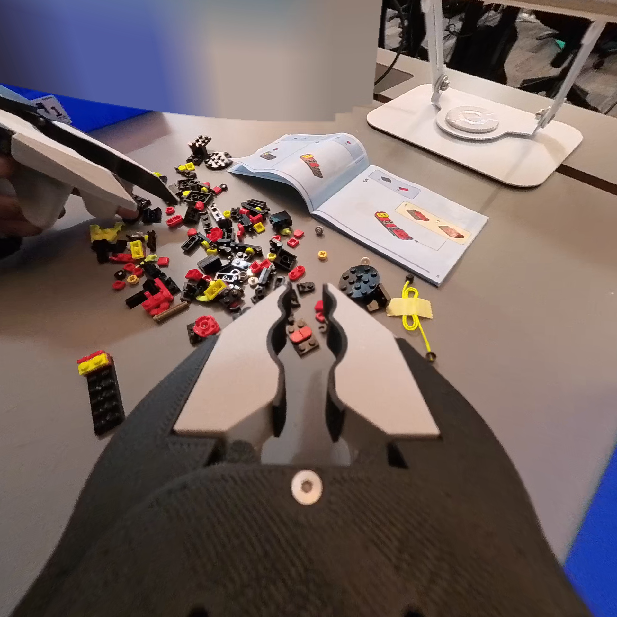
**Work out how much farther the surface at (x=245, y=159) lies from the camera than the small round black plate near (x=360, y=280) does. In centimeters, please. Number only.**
8.9

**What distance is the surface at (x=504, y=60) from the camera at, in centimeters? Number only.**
146.4

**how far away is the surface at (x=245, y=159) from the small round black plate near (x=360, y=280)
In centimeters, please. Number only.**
20.5

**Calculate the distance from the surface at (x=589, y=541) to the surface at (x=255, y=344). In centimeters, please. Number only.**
18.4

